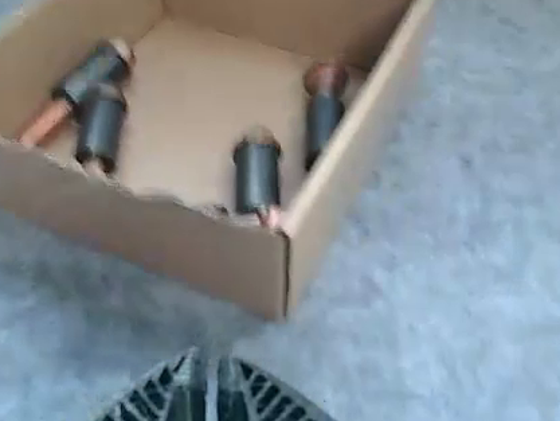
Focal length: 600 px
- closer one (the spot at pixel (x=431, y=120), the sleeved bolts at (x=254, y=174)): the sleeved bolts at (x=254, y=174)
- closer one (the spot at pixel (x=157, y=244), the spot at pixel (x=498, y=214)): the spot at pixel (x=157, y=244)
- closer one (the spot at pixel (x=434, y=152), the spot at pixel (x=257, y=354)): the spot at pixel (x=257, y=354)
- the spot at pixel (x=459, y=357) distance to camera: 202mm
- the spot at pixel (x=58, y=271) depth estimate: 226mm
